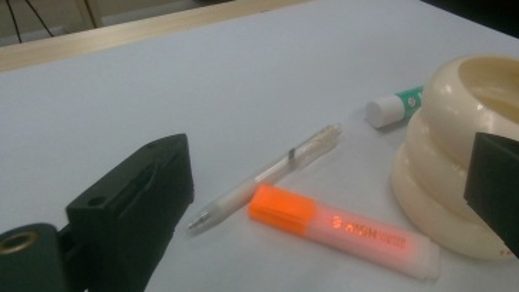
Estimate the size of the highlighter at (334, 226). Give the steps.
Real size ≈ 12.0 cm
Endpoints: (253, 197), (438, 263)
Size in pixels = √((438 − 253)² + (263 − 197)²) = 196 px
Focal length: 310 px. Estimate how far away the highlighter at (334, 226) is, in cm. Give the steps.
Distance from the camera = focal length × real size ÷ size in pixels = 310 × 12.0 ÷ 196 = 19.0 cm
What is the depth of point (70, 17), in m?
1.237
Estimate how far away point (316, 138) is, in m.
0.253
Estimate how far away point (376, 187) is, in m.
0.235
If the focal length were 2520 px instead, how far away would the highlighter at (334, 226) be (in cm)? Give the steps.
Distance from the camera = focal length × real size ÷ size in pixels = 2520 × 12.0 ÷ 196 = 154.3 cm
